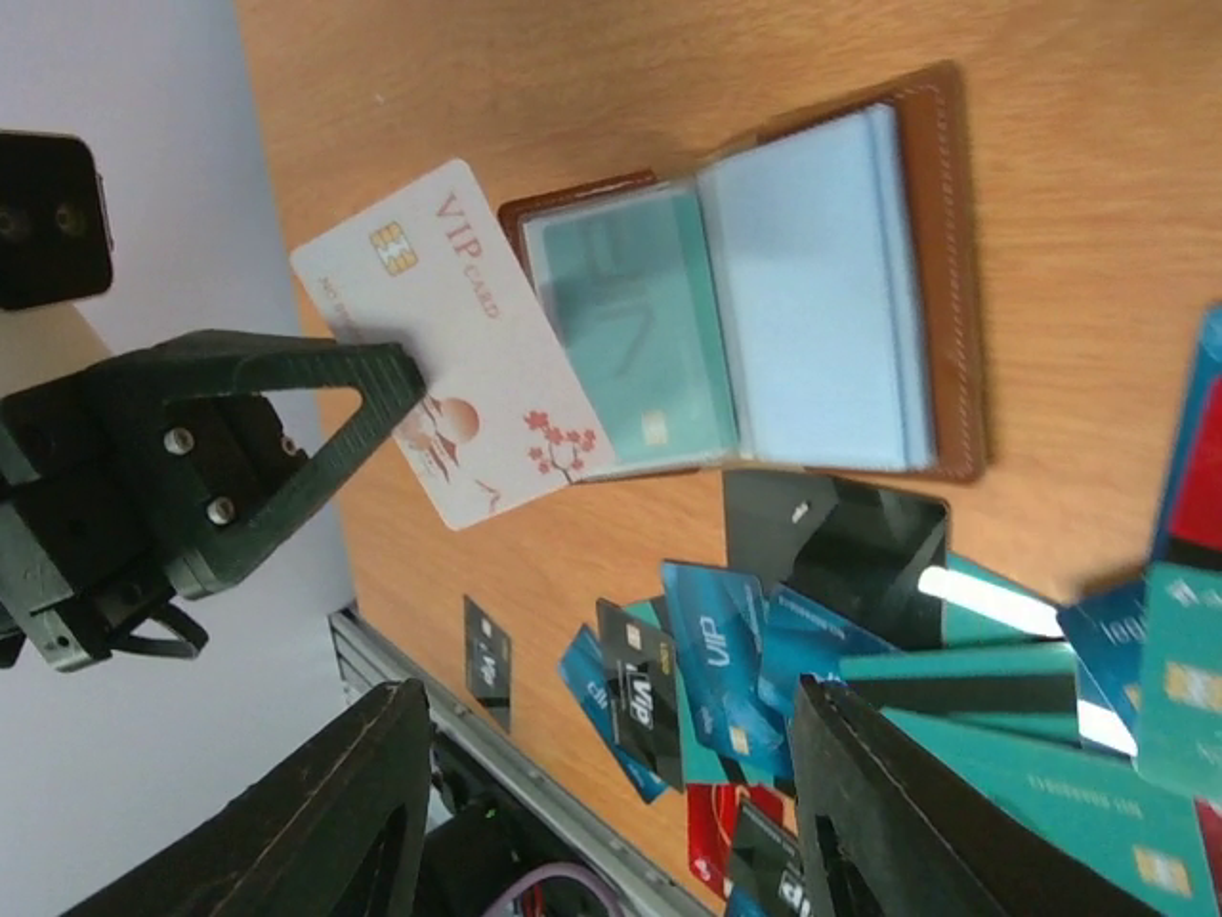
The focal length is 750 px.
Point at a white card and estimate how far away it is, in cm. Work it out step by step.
Location: (422, 272)
Opposite edges: (374, 204), (531, 499)
Size in the image = sqrt((531 - 374)^2 + (499 - 204)^2) = 334 px
Actual size ≈ 8.5 cm
Depth = focal length * actual size / size in the image = 750 * 8.5 / 334 = 19.1 cm
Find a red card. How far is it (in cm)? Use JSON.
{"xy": [715, 803], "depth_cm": 33.4}
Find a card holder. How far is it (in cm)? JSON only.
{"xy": [927, 96], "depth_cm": 18.5}
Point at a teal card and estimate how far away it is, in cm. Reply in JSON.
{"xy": [1180, 660], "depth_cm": 16.7}
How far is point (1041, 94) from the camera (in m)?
0.167
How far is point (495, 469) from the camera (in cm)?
20.3
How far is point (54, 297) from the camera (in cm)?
19.4
